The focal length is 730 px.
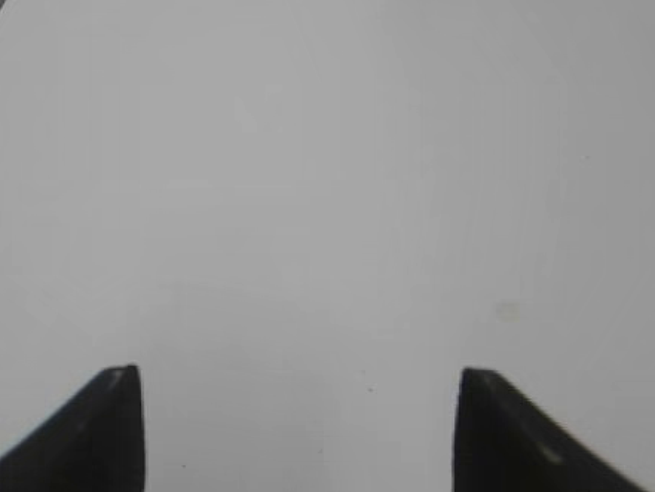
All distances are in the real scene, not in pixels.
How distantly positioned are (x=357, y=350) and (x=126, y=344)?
120mm

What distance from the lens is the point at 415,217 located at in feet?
1.45

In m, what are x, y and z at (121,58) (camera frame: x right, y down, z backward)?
(-0.157, -0.142, -0.544)

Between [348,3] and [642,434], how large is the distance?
1.316ft

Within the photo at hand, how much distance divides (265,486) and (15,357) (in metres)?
0.15

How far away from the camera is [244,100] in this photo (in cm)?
51.2

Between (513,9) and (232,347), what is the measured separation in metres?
0.39

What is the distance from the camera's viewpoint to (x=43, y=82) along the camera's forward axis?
52.1 centimetres

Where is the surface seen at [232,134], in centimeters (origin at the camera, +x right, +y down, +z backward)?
(-6.4, -7.5, -48.8)

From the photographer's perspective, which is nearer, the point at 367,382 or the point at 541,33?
the point at 367,382

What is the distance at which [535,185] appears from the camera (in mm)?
464

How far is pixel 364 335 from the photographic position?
386mm

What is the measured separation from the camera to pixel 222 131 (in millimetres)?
490

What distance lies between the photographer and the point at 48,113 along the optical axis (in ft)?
1.63

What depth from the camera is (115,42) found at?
557 millimetres

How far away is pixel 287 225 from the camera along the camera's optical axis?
43.6 centimetres

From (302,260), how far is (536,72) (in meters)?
0.25

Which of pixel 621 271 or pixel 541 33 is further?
pixel 541 33

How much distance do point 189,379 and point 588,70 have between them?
37.3 cm

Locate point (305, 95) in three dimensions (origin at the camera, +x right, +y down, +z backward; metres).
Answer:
(-0.016, -0.107, -0.518)
